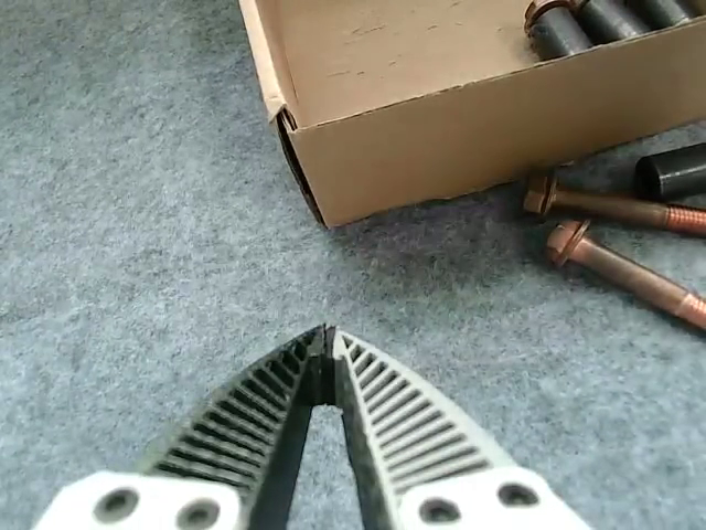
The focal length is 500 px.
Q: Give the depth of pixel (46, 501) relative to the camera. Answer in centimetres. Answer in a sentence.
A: Measured from the camera, pixel (46, 501) is 17.0 cm away.
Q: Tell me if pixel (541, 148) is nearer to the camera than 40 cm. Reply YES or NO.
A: YES
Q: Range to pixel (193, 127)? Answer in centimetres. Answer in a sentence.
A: From the lens, pixel (193, 127) is about 24.1 cm away.
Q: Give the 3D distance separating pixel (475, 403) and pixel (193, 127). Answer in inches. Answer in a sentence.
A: The straight-line distance between pixel (475, 403) and pixel (193, 127) is 7.1 in.
